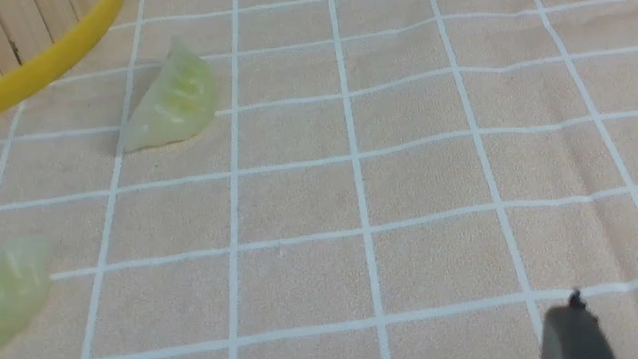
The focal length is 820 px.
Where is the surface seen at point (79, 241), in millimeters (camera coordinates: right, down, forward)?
(-90, 23, 314)

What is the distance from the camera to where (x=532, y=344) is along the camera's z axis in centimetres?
25.7

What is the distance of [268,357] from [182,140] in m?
0.119

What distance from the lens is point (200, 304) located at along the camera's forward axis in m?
0.286

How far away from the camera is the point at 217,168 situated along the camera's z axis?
334 mm

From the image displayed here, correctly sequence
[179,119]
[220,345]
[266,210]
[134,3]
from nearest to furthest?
[220,345], [266,210], [179,119], [134,3]

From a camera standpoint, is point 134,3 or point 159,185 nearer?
point 159,185

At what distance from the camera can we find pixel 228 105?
0.363 metres

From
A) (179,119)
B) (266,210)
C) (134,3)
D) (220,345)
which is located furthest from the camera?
(134,3)

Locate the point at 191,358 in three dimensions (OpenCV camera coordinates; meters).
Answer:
(-0.042, 0.058, 0.271)

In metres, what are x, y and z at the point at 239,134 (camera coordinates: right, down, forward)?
(-0.034, -0.019, 0.348)

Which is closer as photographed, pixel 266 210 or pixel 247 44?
pixel 266 210

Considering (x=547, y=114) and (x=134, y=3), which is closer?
(x=547, y=114)

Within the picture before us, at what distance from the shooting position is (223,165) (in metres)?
0.335

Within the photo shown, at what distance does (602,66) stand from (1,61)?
261mm

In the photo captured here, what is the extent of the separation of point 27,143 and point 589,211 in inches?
9.18

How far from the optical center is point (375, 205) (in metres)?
0.308

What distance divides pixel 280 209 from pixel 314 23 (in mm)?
124

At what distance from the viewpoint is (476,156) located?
320 millimetres

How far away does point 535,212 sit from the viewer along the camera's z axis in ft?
0.970

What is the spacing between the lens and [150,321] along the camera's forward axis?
28.4cm

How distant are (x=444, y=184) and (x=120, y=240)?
0.408ft

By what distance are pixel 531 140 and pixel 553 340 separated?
23.1 cm
